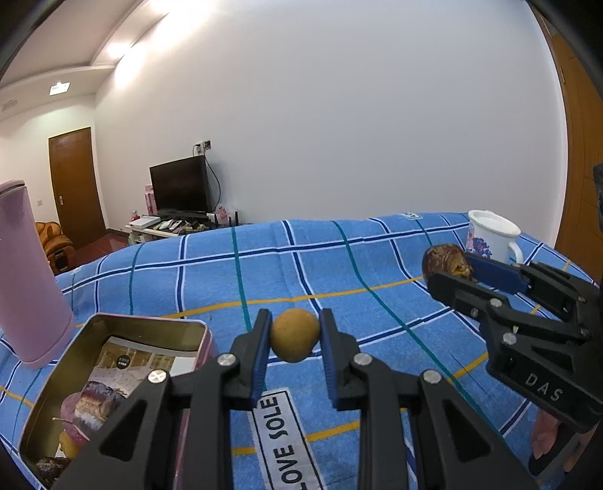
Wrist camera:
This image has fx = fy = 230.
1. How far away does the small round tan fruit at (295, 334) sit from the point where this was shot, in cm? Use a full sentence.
In camera coordinates, the small round tan fruit at (295, 334) has a depth of 10.1 centimeters.
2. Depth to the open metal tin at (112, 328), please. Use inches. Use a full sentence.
The estimated depth of the open metal tin at (112, 328) from the camera is 7.3 inches.
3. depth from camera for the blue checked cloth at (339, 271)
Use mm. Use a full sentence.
Along the camera's viewing axis, the blue checked cloth at (339, 271) is 304 millimeters out.
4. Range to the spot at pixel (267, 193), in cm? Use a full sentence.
The depth of the spot at pixel (267, 193) is 147.9 centimeters.
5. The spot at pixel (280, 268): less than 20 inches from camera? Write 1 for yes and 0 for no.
1
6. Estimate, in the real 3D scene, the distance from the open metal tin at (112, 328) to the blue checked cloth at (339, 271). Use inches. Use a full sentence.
The actual distance between the open metal tin at (112, 328) and the blue checked cloth at (339, 271) is close to 11.4 inches.
